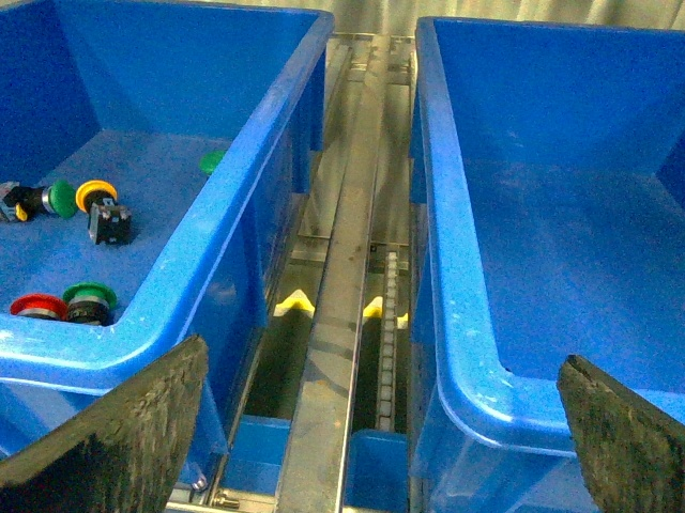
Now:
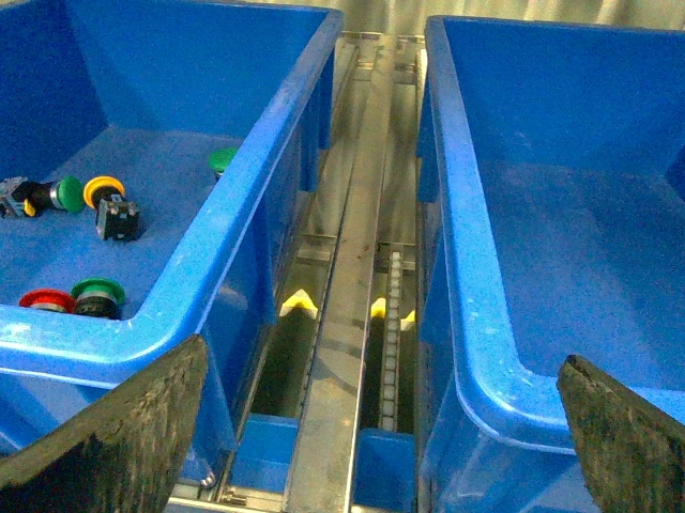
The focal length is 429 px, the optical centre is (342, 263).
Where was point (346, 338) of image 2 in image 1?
[338, 339]
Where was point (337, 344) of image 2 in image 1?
[329, 346]
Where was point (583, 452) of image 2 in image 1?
on the gripper
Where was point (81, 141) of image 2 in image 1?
[74, 145]
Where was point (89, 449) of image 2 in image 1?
on the gripper
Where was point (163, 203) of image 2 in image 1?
[155, 206]
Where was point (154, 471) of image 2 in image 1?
on the gripper
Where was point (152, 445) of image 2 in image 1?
on the gripper
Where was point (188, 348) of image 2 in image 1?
on the gripper
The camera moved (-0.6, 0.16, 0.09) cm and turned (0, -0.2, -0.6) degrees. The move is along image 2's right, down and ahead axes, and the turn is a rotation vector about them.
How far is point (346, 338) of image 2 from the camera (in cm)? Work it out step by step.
Match in image 1: (338, 339)
Lens distortion: small
Without the rotation = (338, 339) rotated by (0, 0.2, 0.6) degrees = (339, 339)
Shift in x = 339 - 346 = -7 px, too small to triangulate
Depth ≈ 32.1 cm
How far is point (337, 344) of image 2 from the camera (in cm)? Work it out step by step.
Match in image 1: (329, 346)
Lens distortion: small
Without the rotation = (329, 346) rotated by (0, 0.2, 0.6) degrees = (330, 346)
Shift in x = 330 - 337 = -7 px, too small to triangulate
Depth ≈ 31.6 cm
